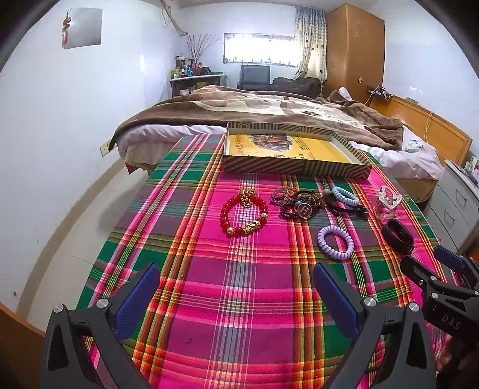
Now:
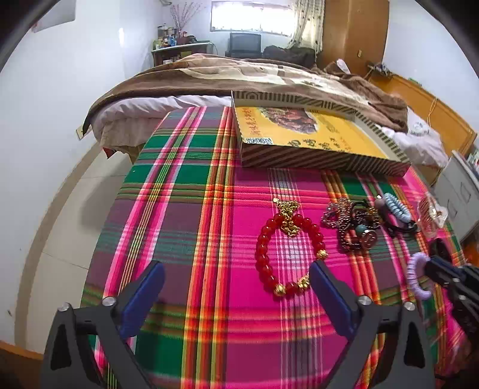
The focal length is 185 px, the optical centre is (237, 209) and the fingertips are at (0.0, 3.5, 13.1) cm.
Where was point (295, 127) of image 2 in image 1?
[272, 147]
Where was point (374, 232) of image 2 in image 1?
[307, 205]
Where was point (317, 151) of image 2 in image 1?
[275, 158]
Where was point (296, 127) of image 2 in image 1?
[272, 147]
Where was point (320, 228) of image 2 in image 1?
[268, 204]
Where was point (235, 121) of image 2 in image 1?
[226, 144]
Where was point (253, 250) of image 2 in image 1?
[219, 212]
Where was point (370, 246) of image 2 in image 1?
[306, 215]
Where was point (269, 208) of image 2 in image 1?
[236, 193]
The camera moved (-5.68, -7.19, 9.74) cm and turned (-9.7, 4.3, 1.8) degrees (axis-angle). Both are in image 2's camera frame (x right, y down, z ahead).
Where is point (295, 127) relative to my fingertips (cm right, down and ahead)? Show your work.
Match in image 1: (272, 147)
Lens distortion: too large to triangulate
Estimated depth ≈ 29.1 cm
Right of the camera ≈ 10.3 cm
Down from the camera ≈ -14.5 cm
From the fingertips = (right, down, depth) − fingertips = (10.3, -14.5, 29.1) − (0.0, 3.5, 13.1) = (10.3, -18.0, 16.0) cm
Is that point where the fingertips would close? no
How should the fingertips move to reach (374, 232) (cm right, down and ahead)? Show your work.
Match in image 1: (307, 205)
Lens distortion: too large to triangulate
Estimated depth ≈ 14.3 cm
Right of the camera ≈ 13.4 cm
Down from the camera ≈ 2.3 cm
From the fingertips = (right, down, depth) − fingertips = (13.4, 2.3, 14.3) − (0.0, 3.5, 13.1) = (13.4, -1.2, 1.2) cm
Is that point where the fingertips would close? no
